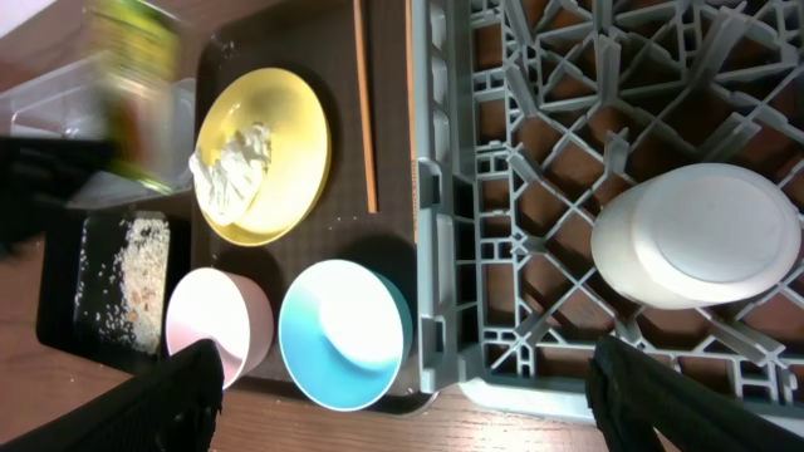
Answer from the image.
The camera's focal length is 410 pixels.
<question>Which is positioned closer to the gripper's fingertips, the upturned white bowl located at (697, 232) or the plate located at (295, 126)?</question>
<answer>upturned white bowl</answer>
<question>The crumpled white tissue is the target. Which way does the upturned white bowl located at (697, 232) have to move in the image to reach it, right or left?</question>
<answer>left</answer>
<question>If the camera-carrying gripper advances 7 in, do the fingertips travel past the point even with the crumpled white tissue?</question>
<answer>no</answer>
